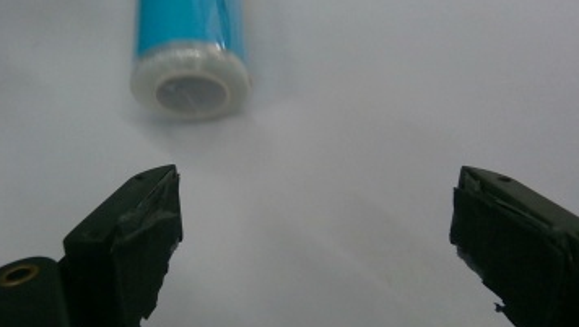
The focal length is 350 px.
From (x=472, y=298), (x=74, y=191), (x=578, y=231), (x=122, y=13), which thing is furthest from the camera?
(x=122, y=13)

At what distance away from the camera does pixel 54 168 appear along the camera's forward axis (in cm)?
20.2

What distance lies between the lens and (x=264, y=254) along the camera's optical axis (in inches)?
7.20

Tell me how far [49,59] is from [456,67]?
0.865 feet

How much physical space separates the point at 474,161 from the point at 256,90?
0.134 meters

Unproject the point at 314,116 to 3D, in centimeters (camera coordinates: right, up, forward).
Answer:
(1.5, 2.8, 21.2)

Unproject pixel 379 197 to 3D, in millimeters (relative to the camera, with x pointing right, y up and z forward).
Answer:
(49, -19, 193)

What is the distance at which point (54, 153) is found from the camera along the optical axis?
0.206 m

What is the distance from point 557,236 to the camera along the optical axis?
0.065 m

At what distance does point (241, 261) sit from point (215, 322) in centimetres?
3.2

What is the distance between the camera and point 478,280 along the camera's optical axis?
0.580 ft

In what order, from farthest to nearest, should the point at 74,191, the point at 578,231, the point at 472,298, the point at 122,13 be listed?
1. the point at 122,13
2. the point at 74,191
3. the point at 472,298
4. the point at 578,231

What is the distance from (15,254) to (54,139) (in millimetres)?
68

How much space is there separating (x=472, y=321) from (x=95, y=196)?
0.207 metres

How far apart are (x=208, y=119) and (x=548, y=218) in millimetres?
178

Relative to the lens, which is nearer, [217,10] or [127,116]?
[217,10]

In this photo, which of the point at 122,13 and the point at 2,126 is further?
the point at 122,13

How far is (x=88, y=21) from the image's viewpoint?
241 mm

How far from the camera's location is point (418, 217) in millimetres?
189

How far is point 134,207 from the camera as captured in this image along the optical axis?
2.89 inches

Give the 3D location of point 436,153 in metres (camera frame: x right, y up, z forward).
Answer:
(0.084, 0.006, 0.202)

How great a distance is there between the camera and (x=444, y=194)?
7.60 inches

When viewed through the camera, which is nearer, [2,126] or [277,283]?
[277,283]
